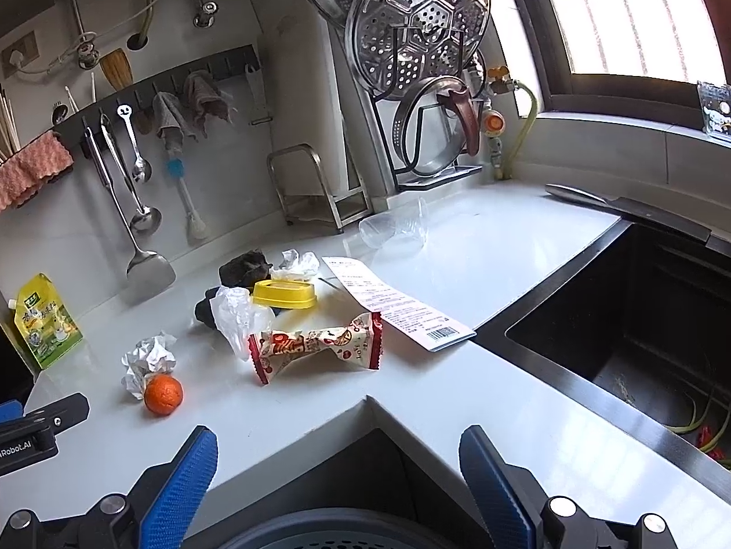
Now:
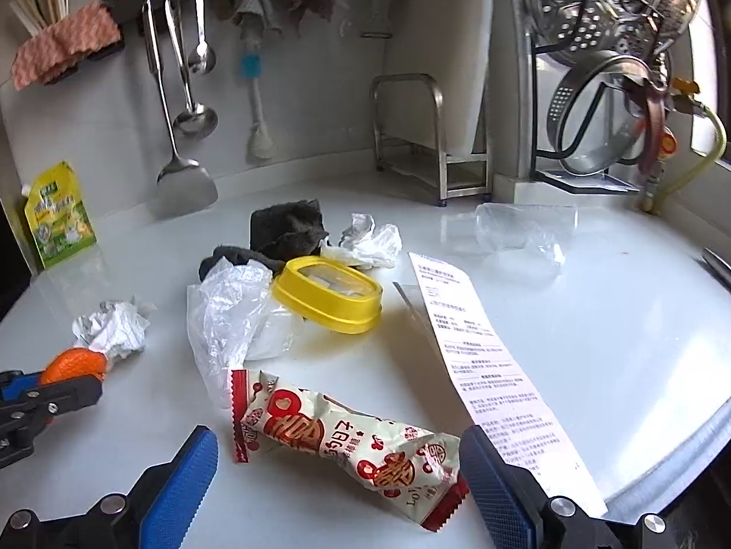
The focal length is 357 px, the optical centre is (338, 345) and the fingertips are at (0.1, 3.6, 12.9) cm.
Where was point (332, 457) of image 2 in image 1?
[311, 343]
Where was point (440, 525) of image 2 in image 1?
[378, 362]
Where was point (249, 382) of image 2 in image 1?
[257, 340]
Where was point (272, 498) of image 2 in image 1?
[287, 391]
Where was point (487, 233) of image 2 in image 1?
[371, 237]
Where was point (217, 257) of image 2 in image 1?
[212, 293]
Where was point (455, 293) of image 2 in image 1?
[354, 270]
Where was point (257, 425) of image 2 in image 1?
[269, 352]
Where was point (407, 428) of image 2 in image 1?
[344, 326]
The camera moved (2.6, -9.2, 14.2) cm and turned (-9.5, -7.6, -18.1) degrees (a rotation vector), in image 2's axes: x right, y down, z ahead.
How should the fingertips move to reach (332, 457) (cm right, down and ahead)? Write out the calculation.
Same point in image 1: (311, 343)
Lens distortion: small
With the camera's turn undone = (311, 343) rotated by (9.5, 7.6, 18.1) degrees = (369, 283)
Parallax in y = 283 - 457 = -174 px
Pixels from centre = 283 - 345 = -62 px
Depth = (focal length * move down - pixels from centre * move ahead) / parallax = (357 * (-9.2) - (-62) * 14.2) / (-174) = (-3284.4 - (-880.4)) / (-174) = -2404 / (-174) = 13.8 cm
Right of the camera ≈ -0.3 cm
Down from the camera ≈ 4.5 cm
Offset = (right, down, depth) - fingertips = (-0.3, 4.5, 13.8) - (0.1, 3.6, 12.9) = (-0.4, 0.9, 0.9) cm
Is that point where the fingertips would close? maybe
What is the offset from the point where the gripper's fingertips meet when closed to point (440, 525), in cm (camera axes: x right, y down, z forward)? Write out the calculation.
Same point in image 1: (378, 362)
Lens distortion: too large to triangulate
Estimated depth ≈ 13.1 cm
Right of the camera ≈ 4.2 cm
Down from the camera ≈ 7.5 cm
Offset = (right, down, depth) - fingertips = (4.2, 7.5, 13.1) - (0.1, 3.6, 12.9) = (4.1, 3.9, 0.2) cm
Is that point where the fingertips would close? no
